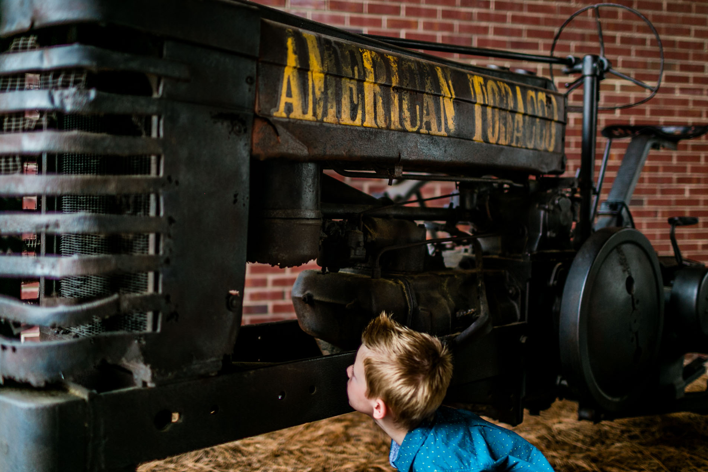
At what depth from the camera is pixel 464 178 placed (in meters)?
2.00

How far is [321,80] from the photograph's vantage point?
4.63ft

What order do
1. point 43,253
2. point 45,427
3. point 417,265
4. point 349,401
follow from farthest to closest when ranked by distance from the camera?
point 417,265 → point 349,401 → point 43,253 → point 45,427

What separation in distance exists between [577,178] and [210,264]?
1.73 metres

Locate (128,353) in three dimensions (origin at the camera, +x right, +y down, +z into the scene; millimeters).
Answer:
(-439, 229, 1173)

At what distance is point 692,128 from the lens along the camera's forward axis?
2772mm

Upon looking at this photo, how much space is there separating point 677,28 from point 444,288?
11.0ft

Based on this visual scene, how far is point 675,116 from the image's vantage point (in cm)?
422

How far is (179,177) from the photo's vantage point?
1181 mm

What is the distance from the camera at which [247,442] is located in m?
2.63

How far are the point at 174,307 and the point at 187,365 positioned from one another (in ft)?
0.43

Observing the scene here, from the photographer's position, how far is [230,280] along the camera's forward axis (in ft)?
4.23

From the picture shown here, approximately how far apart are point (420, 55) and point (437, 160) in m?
0.34

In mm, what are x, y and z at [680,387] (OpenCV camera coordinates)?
(1401, 648, 2540)

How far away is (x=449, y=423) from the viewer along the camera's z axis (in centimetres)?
151

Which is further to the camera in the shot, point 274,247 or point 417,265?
point 417,265

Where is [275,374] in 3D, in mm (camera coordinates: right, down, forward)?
(-183, 323, 1401)

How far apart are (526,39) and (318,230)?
118 inches

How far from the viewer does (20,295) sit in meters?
1.27

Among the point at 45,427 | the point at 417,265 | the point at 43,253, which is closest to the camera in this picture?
the point at 45,427

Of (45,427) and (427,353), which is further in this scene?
(427,353)

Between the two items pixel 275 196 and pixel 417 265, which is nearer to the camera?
pixel 275 196

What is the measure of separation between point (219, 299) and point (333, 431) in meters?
1.70
